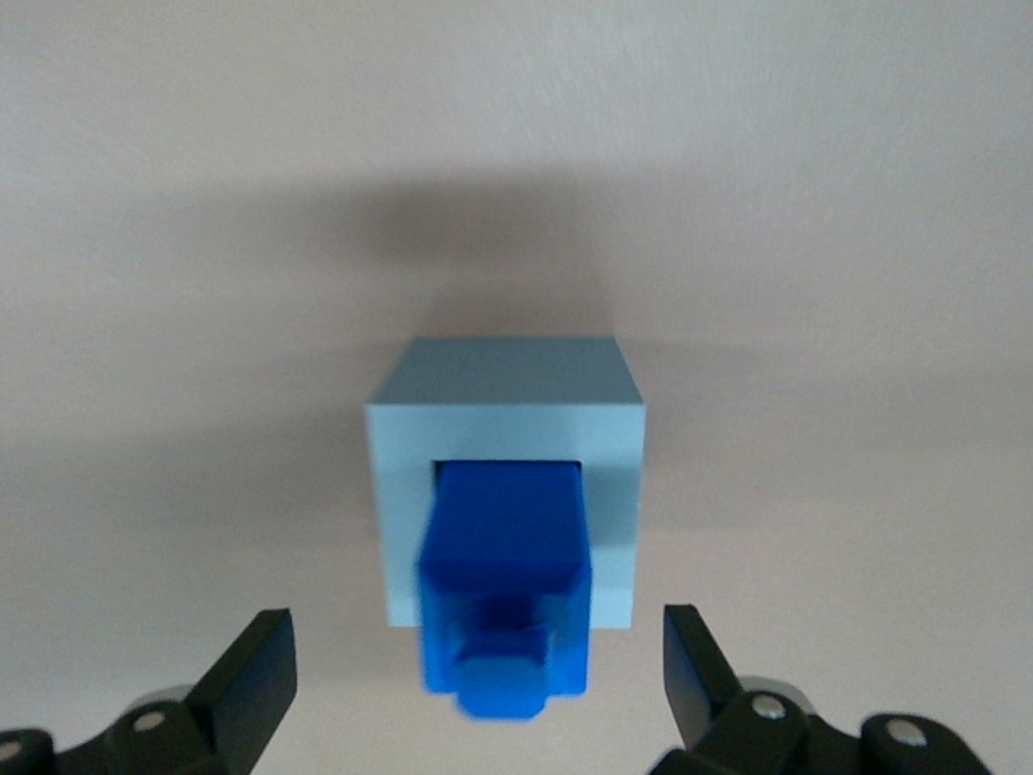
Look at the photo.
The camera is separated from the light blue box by 20.6 cm.
